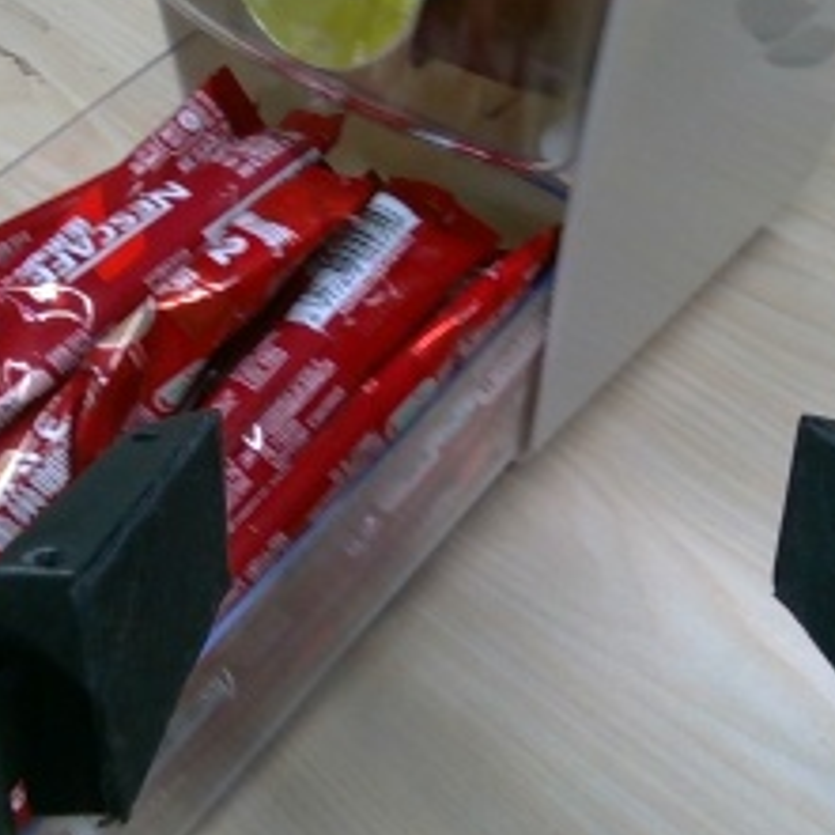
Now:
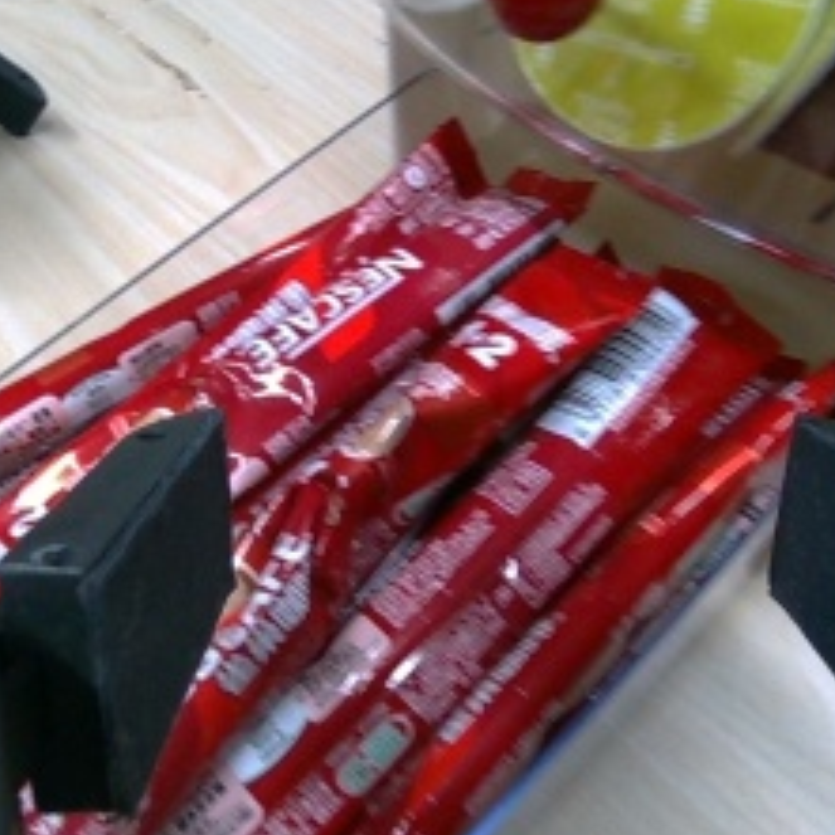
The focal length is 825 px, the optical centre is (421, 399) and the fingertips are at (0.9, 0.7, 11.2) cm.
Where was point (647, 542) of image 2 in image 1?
[364, 401]
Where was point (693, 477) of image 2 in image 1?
[408, 346]
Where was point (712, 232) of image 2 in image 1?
[424, 142]
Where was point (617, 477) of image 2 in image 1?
[346, 353]
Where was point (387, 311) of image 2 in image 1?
[157, 235]
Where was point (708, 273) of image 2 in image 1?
[437, 182]
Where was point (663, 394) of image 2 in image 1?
[386, 281]
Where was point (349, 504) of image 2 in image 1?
[103, 389]
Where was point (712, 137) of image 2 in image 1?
[392, 51]
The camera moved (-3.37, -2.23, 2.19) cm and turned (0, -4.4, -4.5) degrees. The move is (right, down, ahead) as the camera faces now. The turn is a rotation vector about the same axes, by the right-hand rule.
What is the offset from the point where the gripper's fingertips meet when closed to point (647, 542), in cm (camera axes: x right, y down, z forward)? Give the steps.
In image 1: (364, 401)
Lens distortion: small
Corrected for the turn = (364, 401) rotated by (0, 4.4, 4.5) degrees = (427, 399)
Parallax in x = 427 - 647 = -220 px
Pixels from centre = 427 - 421 = 6 px
Depth = (focal length × move right - pixels from centre × move ahead) / parallax = (825 × (-3.37) - 6 × 2.19) / (-220) = (-2780.25 - 13.14) / (-220) = -2793.39 / (-220) = 12.7 cm
Right of the camera = (x - centre x) × depth / focal length = (647 - 421) × 12.7 / 825 = 3.5 cm
Down from the camera = (y - centre y) × depth / focal length = (542 - 399) × 12.7 / 825 = 2.2 cm
Offset = (right, down, depth) - fingertips = (3.5, 2.2, 12.7) - (0.9, 0.7, 11.2) = (2.6, 1.5, 1.5) cm
Between the fingers? no
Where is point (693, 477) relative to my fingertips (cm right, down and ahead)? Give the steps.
In image 1: (408, 346)
Lens distortion: small
Corrected for the turn = (408, 346) rotated by (0, 4.4, 4.5) degrees = (476, 348)
Parallax in x = 476 - 693 = -217 px
Pixels from centre = 476 - 421 = 55 px
Depth = (focal length × move right - pixels from centre × move ahead) / parallax = (825 × (-3.37) - 55 × 2.19) / (-217) = (-2780.25 - 120.45) / (-217) = -2900.7 / (-217) = 13.4 cm
Right of the camera = (x - centre x) × depth / focal length = (693 - 421) × 13.4 / 825 = 4.4 cm
Down from the camera = (y - centre y) × depth / focal length = (477 - 399) × 13.4 / 825 = 1.3 cm
Offset = (right, down, depth) - fingertips = (4.4, 1.3, 13.4) - (0.9, 0.7, 11.2) = (3.5, 0.6, 2.2) cm
Between the fingers? no
